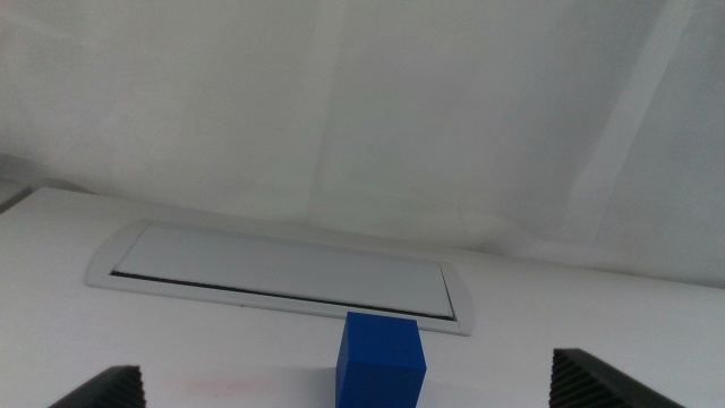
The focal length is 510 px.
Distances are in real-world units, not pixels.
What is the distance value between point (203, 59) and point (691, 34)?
47.0cm

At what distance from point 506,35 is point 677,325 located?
339 mm

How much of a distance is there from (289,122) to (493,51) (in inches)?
8.34

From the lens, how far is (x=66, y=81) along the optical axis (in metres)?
0.502

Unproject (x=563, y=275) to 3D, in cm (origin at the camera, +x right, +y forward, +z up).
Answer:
(21.8, 57.5, -7.7)

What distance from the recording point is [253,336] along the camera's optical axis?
38.8 cm

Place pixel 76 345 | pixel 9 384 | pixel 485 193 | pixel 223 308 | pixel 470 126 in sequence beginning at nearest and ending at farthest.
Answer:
1. pixel 9 384
2. pixel 76 345
3. pixel 223 308
4. pixel 470 126
5. pixel 485 193

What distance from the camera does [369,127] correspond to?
20.69 inches

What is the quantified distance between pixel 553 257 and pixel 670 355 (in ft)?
0.550

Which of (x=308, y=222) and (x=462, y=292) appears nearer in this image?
(x=462, y=292)

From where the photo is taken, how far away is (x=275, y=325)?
0.404m

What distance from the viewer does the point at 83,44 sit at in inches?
19.12

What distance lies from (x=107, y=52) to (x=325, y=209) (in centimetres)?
26.2

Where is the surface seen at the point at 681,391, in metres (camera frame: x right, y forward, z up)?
(0.259, 0.425, -0.153)

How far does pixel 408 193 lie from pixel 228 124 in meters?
0.203

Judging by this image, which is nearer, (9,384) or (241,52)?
(9,384)

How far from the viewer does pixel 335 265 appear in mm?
498

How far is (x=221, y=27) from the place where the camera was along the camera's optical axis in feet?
1.565

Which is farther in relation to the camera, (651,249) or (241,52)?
(651,249)

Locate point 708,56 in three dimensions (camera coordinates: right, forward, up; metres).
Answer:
(0.335, 0.506, 0.149)

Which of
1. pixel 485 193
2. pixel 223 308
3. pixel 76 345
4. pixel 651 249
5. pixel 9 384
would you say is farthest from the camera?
pixel 651 249

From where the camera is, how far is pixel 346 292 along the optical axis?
46.3cm

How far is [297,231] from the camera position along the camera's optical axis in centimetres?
55.9
